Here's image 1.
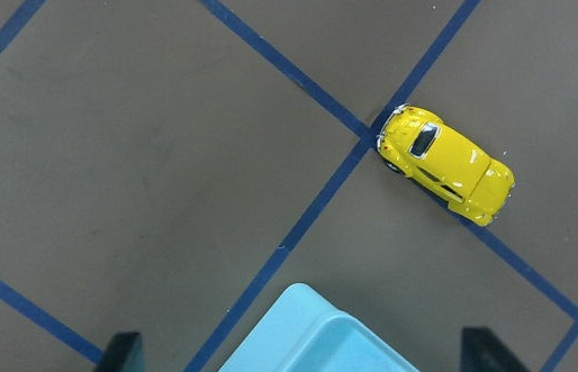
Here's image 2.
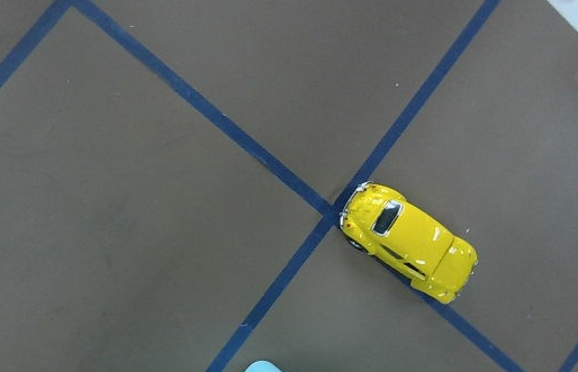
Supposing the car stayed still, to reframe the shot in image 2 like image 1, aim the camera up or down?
down
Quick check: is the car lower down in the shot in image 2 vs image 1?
yes
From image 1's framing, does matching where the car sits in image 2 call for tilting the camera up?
yes
